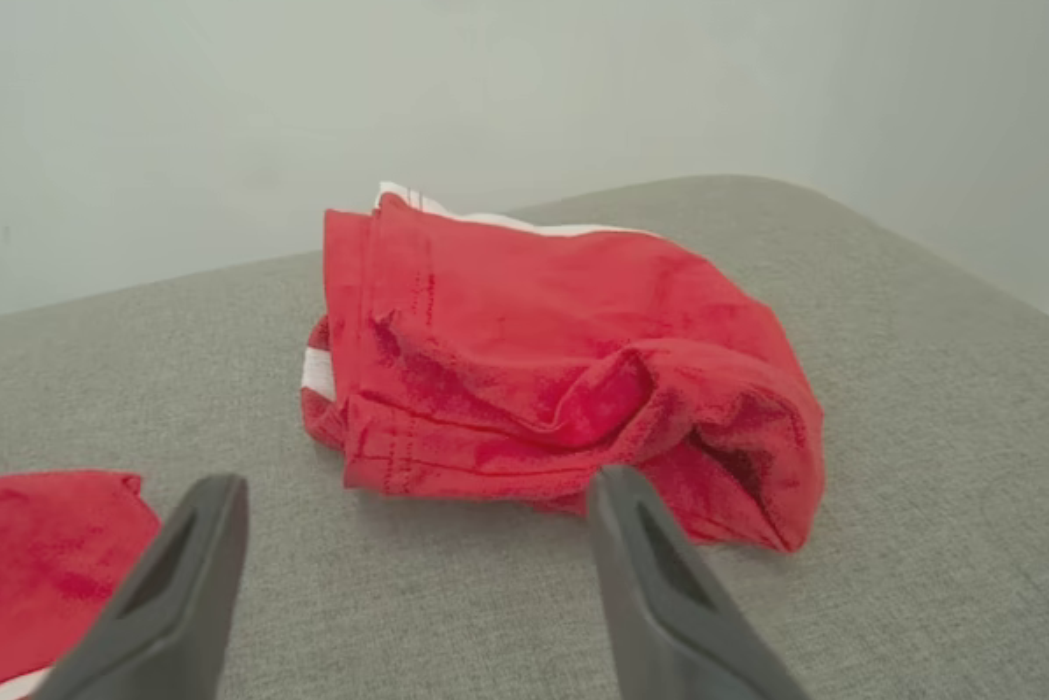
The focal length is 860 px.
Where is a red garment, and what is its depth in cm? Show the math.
Pixel: (546, 397)
Edges: (317, 329), (817, 402)
Size in pixels = √((817 − 317)² + (402 − 329)²) = 505 px
Actual size ≈ 14.7 cm
Distance = focal length × actual size / size in pixels = 860 × 14.7 / 505 = 25.0 cm
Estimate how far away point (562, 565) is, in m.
0.247
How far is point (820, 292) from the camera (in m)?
0.381
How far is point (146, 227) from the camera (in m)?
0.619
